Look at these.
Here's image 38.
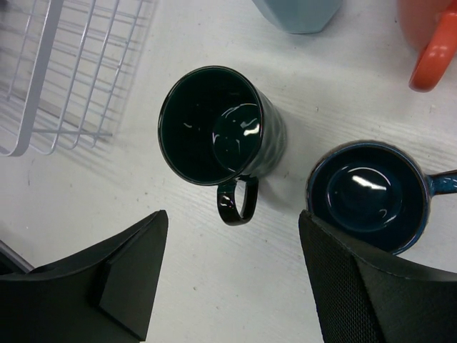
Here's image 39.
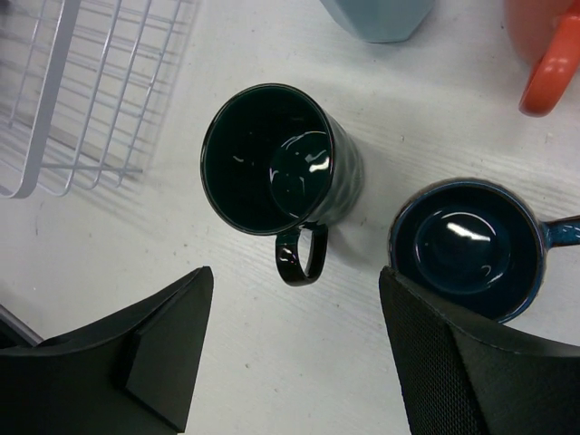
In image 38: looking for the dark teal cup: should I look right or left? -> Right.
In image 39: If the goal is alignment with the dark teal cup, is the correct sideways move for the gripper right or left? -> Right.
